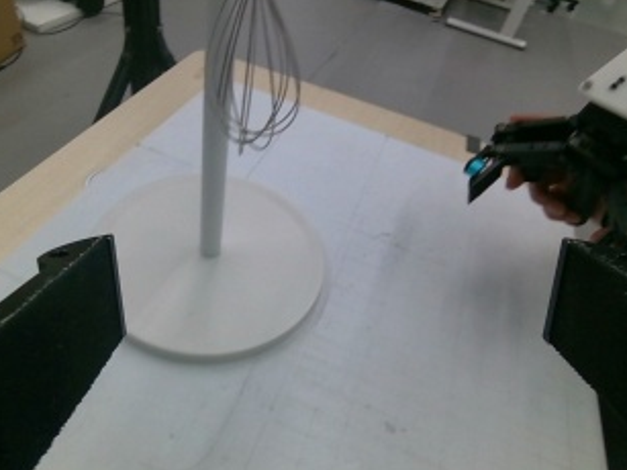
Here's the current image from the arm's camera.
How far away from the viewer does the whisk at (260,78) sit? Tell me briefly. The depth of the whisk at (260,78) is 2.2 feet.
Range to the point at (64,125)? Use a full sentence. The point at (64,125) has a depth from the camera of 4.7 feet.
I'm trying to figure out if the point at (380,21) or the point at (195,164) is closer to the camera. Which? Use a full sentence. For the point at (380,21) versus the point at (195,164), closer to the camera is the point at (195,164).
